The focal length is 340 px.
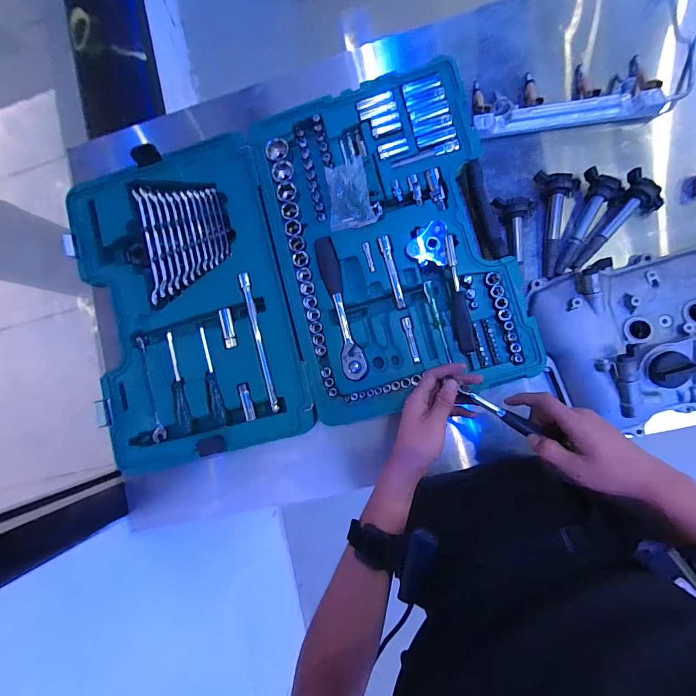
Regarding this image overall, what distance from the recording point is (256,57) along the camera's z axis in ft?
4.84

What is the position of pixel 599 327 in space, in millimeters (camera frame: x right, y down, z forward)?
(388, -32, 531)

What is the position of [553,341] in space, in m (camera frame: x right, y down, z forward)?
(0.330, -0.010, 0.553)

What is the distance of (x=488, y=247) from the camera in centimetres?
58.2

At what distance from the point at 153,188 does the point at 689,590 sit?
90.3 centimetres

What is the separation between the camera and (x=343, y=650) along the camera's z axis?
0.33 m

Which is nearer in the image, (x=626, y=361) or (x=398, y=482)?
(x=398, y=482)

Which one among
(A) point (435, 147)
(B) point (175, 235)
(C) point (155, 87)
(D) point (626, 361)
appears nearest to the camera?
(D) point (626, 361)

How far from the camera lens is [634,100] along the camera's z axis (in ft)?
1.85

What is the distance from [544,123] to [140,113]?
49.00 inches

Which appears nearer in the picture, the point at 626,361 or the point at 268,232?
the point at 626,361

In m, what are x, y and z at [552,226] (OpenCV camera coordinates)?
(0.345, -0.204, 0.580)

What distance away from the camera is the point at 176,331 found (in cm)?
63.8

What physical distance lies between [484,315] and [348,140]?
387 millimetres

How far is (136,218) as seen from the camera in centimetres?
64.6

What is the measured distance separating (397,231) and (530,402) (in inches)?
13.58

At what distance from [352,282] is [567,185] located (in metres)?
0.38

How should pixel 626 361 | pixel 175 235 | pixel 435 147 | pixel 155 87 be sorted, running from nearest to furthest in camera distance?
pixel 626 361, pixel 435 147, pixel 175 235, pixel 155 87

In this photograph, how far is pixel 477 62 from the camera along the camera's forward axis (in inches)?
24.18

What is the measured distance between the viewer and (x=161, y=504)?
0.73m

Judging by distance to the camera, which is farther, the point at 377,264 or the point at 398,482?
the point at 377,264

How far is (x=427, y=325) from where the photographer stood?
56.7 cm

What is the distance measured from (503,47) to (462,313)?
0.49m
